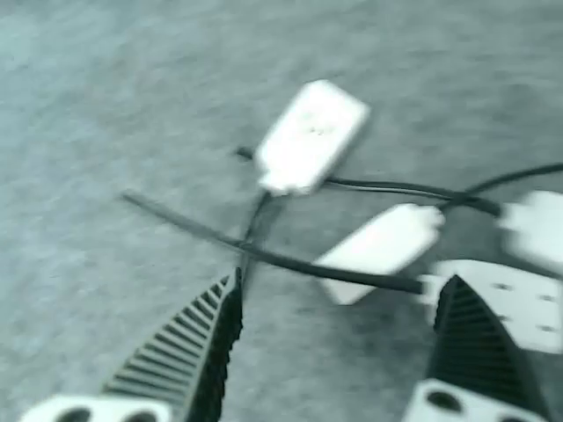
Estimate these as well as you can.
Could you check if point [279, 207] is closer to the camera than 0.11 m? Return a boolean.
False
Tell me the distance from the viewpoint to point [392, 83].
0.197 m
Find the distance between point [537, 272] and the camera.
0.173 m
Point [517, 265] is how far from the camera?
0.178 m
